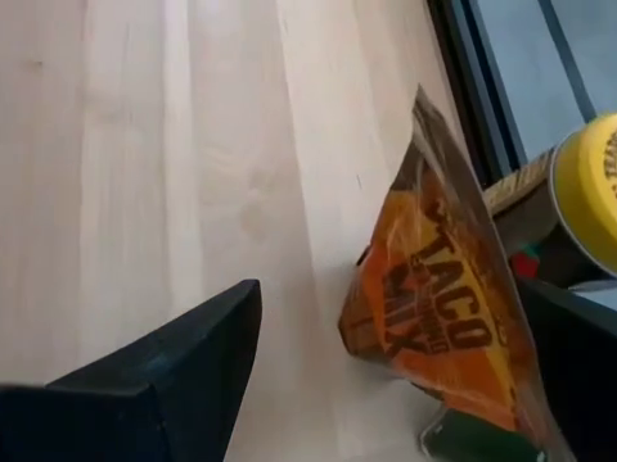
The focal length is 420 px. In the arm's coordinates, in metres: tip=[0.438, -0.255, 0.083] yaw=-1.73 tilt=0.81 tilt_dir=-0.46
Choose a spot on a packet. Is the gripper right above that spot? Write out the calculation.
Packet: pixel (432, 321)
Where the gripper would land: (309, 342)
Error right in the picture ≈ 0.019 m
Error up in the picture ≈ -0.003 m
Picture right, in the arm's axes = (cos(yaw), sin(yaw)) = (cos(-1.73), sin(-1.73)) = (-0.159, -0.987)
Picture up, in the arm's axes = (-sin(yaw), cos(yaw)) = (0.987, -0.159)
Move = error right · picture right + error up · picture up = 0.019 · (-0.159, -0.987) + (-0.003) · (0.987, -0.159) = (-0.006, -0.018) m
Goal = tip + move = (0.438, -0.255) + (-0.006, -0.018) = (0.432, -0.273) m
Distance to move = √((-0.006)² + (-0.018)²) = 0.019 m
Lined up (within 0.02 m)? 0.019 < 0.02, so yes
